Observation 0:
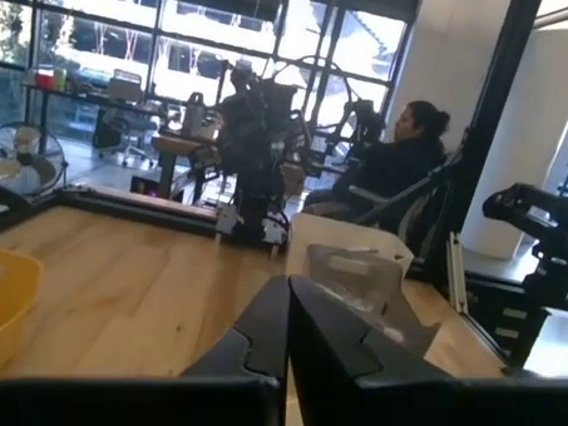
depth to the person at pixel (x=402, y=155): 7.9ft
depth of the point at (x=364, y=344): 0.2ft
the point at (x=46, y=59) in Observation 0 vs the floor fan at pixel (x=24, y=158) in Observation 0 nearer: the floor fan at pixel (x=24, y=158) in Observation 0
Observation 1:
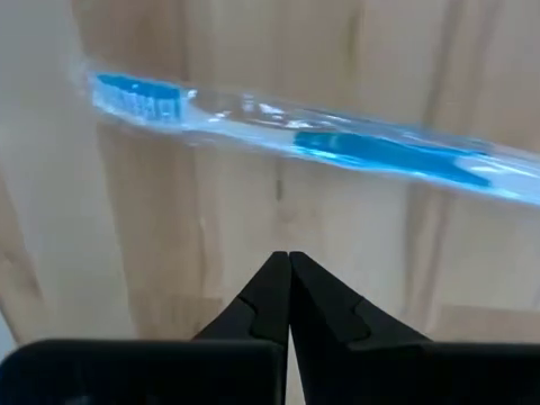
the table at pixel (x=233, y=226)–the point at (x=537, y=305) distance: 0.4ft
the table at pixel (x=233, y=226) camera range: 0.5ft
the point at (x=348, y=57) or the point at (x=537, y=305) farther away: the point at (x=537, y=305)
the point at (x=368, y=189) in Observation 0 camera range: 7.8ft
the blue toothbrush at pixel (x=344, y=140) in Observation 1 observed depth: 0.4ft
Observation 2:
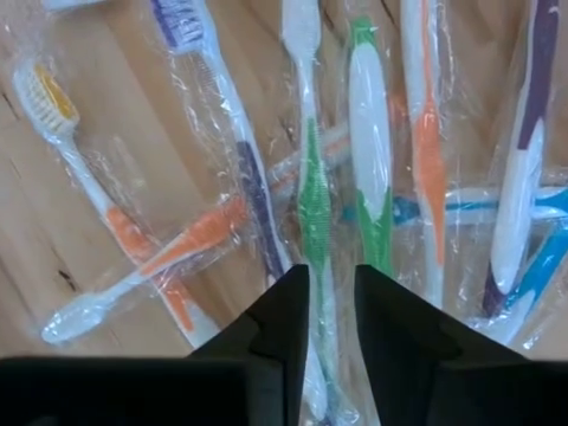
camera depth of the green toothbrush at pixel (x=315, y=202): 0.5ft
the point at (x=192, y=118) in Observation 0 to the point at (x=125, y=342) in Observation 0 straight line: 6.6ft
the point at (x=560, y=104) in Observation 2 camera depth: 0.5ft
